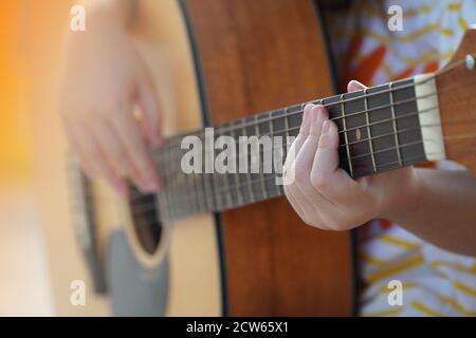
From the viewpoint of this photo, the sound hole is 112.6 centimetres away.
